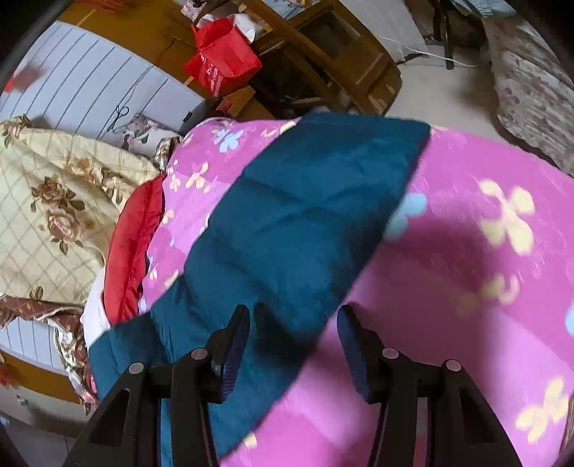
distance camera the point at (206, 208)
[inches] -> Roughly 12.3 inches.
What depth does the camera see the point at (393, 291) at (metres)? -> Roughly 0.115 metres.
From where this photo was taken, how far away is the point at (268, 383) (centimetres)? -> Roughly 13.0 centimetres.
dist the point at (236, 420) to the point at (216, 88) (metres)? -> Roughly 0.964 metres.
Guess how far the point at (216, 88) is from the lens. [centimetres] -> Roughly 65.0 centimetres.
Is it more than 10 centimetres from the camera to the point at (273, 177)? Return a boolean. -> True
